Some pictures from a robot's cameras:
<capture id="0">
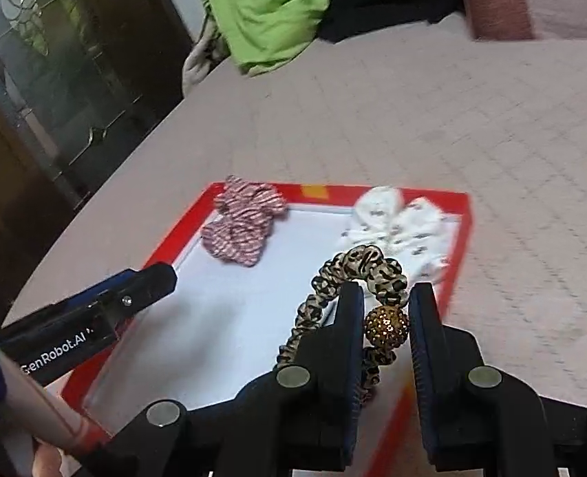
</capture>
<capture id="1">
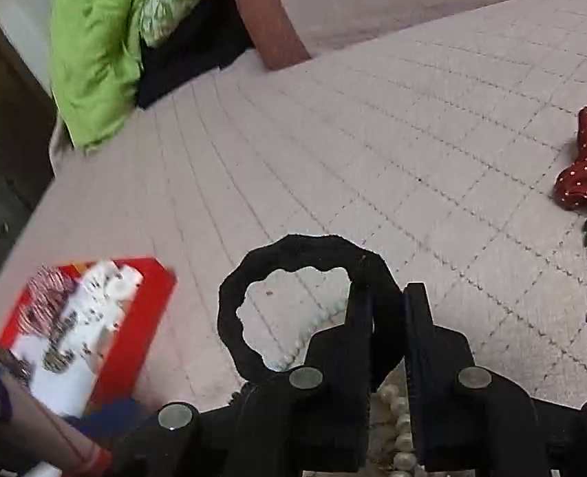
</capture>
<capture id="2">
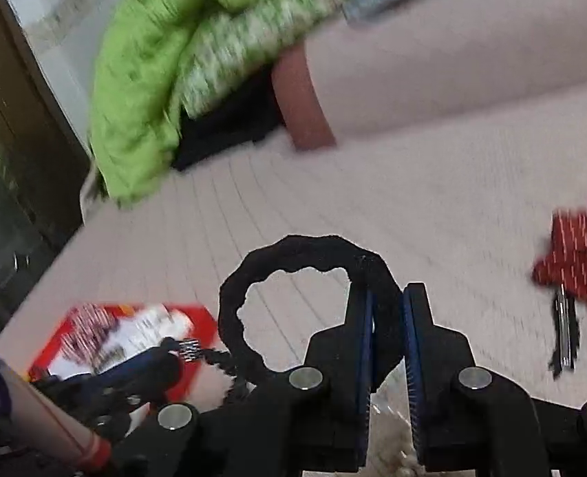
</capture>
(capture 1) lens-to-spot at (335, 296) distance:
24.7 cm
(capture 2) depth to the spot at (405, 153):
51.4 cm
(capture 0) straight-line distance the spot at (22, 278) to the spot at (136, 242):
61.9 cm
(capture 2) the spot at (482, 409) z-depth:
6.9 cm
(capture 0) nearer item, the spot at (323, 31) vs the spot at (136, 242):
the spot at (136, 242)
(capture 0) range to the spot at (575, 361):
19.4 cm
